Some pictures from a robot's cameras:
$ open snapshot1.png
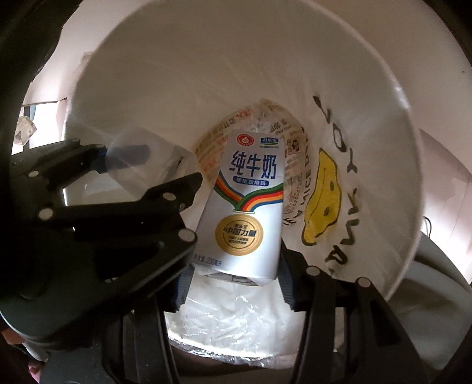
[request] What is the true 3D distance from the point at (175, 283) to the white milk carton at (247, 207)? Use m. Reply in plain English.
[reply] Between the point at (175, 283) and the white milk carton at (247, 207), the distance is 0.062 m.
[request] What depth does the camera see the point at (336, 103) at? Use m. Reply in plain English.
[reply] Looking through the camera, the point at (336, 103) is about 0.087 m away.
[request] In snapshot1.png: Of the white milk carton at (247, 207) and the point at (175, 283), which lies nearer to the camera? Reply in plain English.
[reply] For the white milk carton at (247, 207) versus the point at (175, 283), closer to the camera is the point at (175, 283).
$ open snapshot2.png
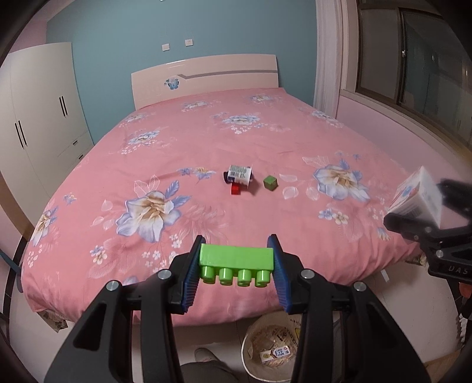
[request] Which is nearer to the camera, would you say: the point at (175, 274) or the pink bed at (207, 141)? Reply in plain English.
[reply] Of the point at (175, 274) and the pink bed at (207, 141), the camera is closer to the point at (175, 274).
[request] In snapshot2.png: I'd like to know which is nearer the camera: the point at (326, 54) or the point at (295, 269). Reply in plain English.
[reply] Checking the point at (326, 54) against the point at (295, 269), the one with less depth is the point at (295, 269).
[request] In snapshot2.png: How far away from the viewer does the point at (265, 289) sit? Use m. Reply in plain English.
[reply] Measured from the camera, the point at (265, 289) is 0.296 m away.
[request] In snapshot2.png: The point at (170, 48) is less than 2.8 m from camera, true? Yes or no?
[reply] Yes.
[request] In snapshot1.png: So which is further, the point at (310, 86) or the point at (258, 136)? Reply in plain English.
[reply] Between the point at (310, 86) and the point at (258, 136), the one lying at greater depth is the point at (258, 136).
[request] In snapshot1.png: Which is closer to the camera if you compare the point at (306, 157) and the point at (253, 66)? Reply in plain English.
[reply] For the point at (306, 157) versus the point at (253, 66), closer to the camera is the point at (253, 66).
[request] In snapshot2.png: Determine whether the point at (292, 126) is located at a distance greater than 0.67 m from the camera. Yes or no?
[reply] Yes.
